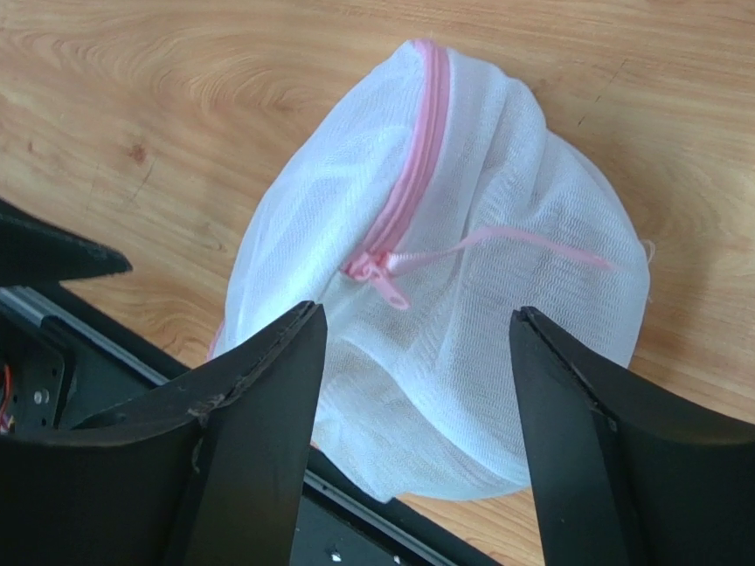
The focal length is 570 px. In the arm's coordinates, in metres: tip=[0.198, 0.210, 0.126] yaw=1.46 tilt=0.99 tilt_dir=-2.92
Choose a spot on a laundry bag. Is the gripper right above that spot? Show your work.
Laundry bag: pixel (441, 219)
Going straight down, the gripper lands at: (467, 305)
Error right in the image ~ -0.005 m
Error up in the image ~ 0.028 m
Image right, in the arm's axes = (cos(yaw), sin(yaw)) = (cos(1.46), sin(1.46)) = (0.111, 0.994)
Image up, in the arm's axes = (-sin(yaw), cos(yaw)) = (-0.994, 0.111)
Move = error right * image right + error up * image up = -0.005 * (0.111, 0.994) + 0.028 * (-0.994, 0.111) = (-0.028, -0.002) m
Target = tip + move = (0.198, 0.210) + (-0.028, -0.002) = (0.170, 0.208) m
Distance to move = sqrt((-0.028)**2 + (-0.002)**2) = 0.028 m
Lined up (within 0.02 m)? 0.028 >= 0.02, so no
